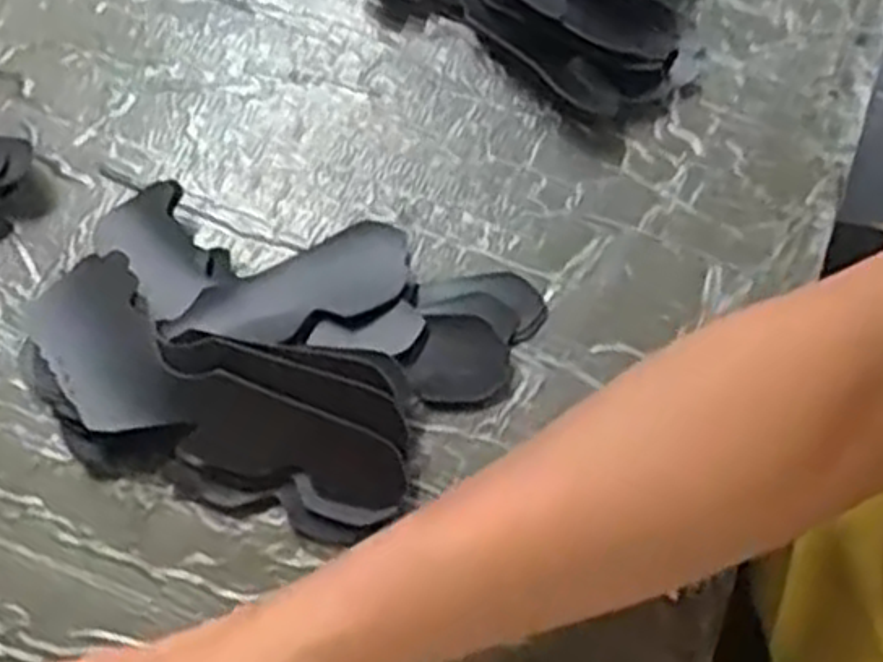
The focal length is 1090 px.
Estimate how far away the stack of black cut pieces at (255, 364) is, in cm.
42.4
